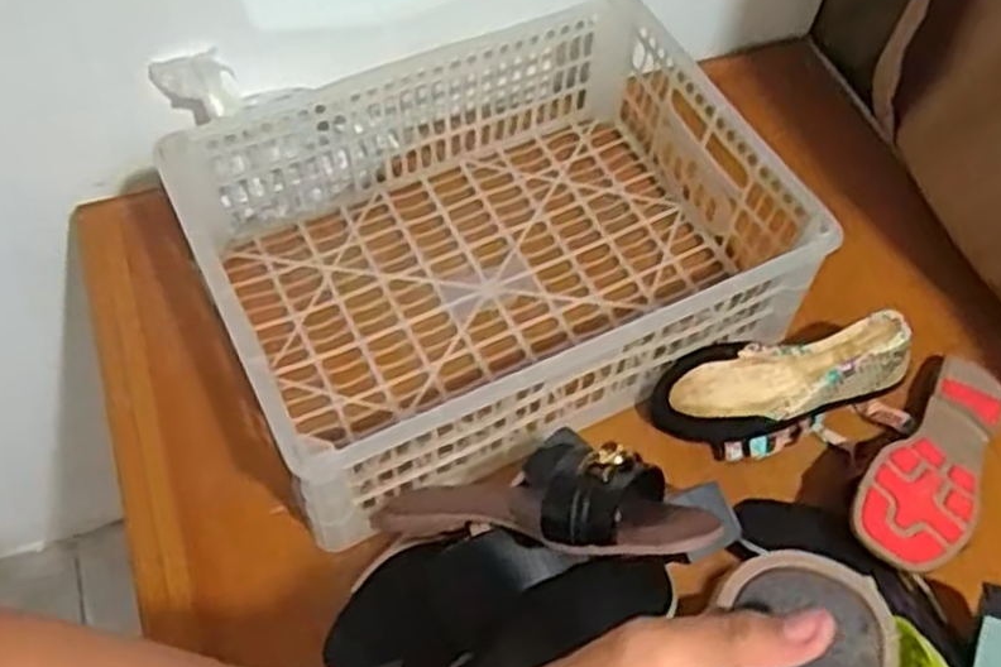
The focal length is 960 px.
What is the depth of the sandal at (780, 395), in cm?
77.6
